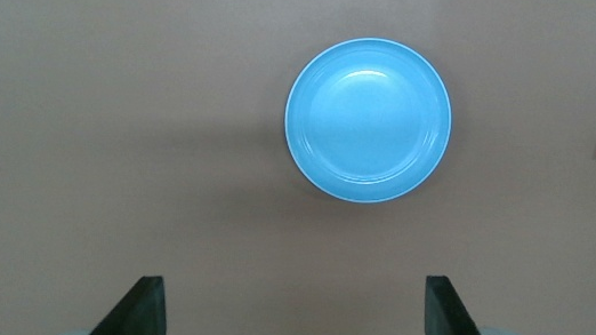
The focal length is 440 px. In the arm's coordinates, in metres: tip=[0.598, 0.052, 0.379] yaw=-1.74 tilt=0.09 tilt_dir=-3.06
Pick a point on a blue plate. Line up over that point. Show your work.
Blue plate: pixel (368, 110)
Where the gripper would land: (308, 114)
Gap right in the image ≈ 0.072 m
Gap up in the image ≈ 0.003 m
Image right, in the arm's axes = (cos(yaw), sin(yaw)) = (cos(-1.74), sin(-1.74)) = (-0.168, -0.986)
Image up, in the arm's axes = (-sin(yaw), cos(yaw)) = (0.986, -0.168)
Move = gap right × image right + gap up × image up = 0.072 × (-0.168, -0.986) + 0.003 × (0.986, -0.168) = (-0.009, -0.071) m
New position = tip + move = (0.598, 0.052) + (-0.009, -0.071) = (0.589, -0.019) m
Length of the move = √((-0.009)² + (-0.071)²) = 0.072 m
Lined up before the move (within 0.02 m)? 0.072 ≥ 0.02, so no
